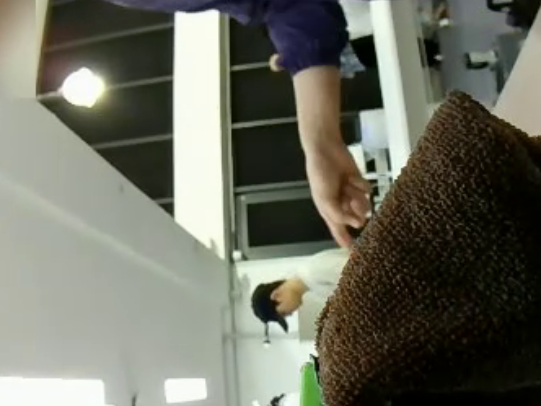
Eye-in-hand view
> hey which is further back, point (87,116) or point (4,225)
point (87,116)
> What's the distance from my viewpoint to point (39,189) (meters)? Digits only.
2.96
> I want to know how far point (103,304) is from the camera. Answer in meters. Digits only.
3.51
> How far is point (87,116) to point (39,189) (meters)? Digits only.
3.05
